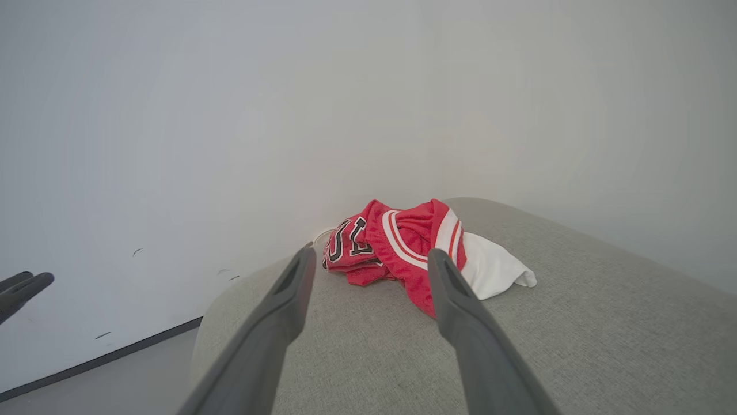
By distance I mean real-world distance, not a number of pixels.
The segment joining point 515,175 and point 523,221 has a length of 0.225 meters.
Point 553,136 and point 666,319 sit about 0.345 meters from each other.
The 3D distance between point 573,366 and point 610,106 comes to 0.378 meters.
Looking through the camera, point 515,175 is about 0.598 meters away.
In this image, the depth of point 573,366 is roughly 0.211 meters.
